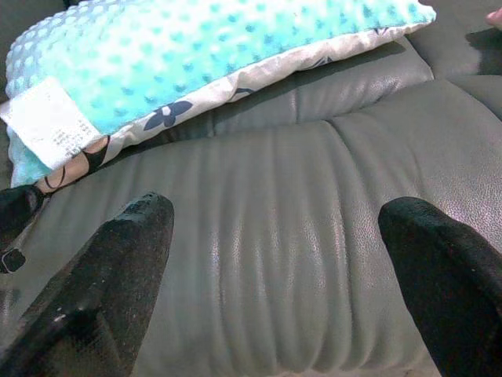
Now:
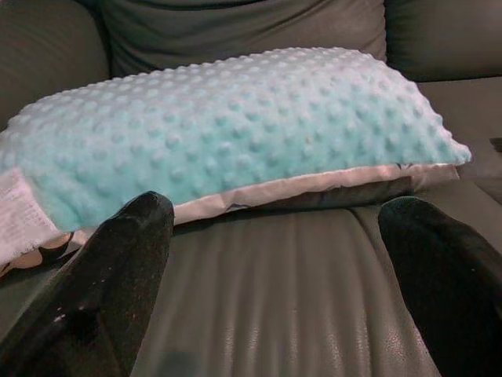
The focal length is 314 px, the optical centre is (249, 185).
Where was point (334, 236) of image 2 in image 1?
[310, 143]
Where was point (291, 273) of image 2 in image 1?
[269, 179]
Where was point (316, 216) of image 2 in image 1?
[293, 129]
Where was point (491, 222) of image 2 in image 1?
[461, 113]
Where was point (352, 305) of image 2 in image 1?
[327, 198]
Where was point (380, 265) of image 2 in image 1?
[354, 162]
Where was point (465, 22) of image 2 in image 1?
out of view
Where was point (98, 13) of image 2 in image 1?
out of view
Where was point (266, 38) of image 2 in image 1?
out of view
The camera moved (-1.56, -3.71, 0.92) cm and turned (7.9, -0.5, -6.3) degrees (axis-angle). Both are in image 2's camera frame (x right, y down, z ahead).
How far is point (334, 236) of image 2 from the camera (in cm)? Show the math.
Match in image 1: (310, 143)
Lens distortion: small
With the camera's turn undone = (310, 143) rotated by (-7.9, 0.5, 6.3) degrees = (314, 193)
Parallax in y = 193 - 236 = -43 px
Pixels from centre = 193 - 185 = 8 px
Depth = (focal length * move down - pixels from centre * move ahead) / parallax = (314 * (-3.71) - 8 * 0.92) / (-43) = (-1164.94 - 7.36) / (-43) = -1172.3 / (-43) = 27.3 cm
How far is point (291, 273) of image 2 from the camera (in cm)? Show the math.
Match in image 1: (269, 179)
Lens distortion: small
With the camera's turn undone = (269, 179) rotated by (-7.9, 0.5, 6.3) degrees = (270, 225)
Parallax in y = 225 - 273 = -48 px
Pixels from centre = 225 - 185 = 40 px
Depth = (focal length * move down - pixels from centre * move ahead) / parallax = (314 * (-3.71) - 40 * 0.92) / (-48) = (-1164.94 - 36.8) / (-48) = -1201.74 / (-48) = 25.0 cm
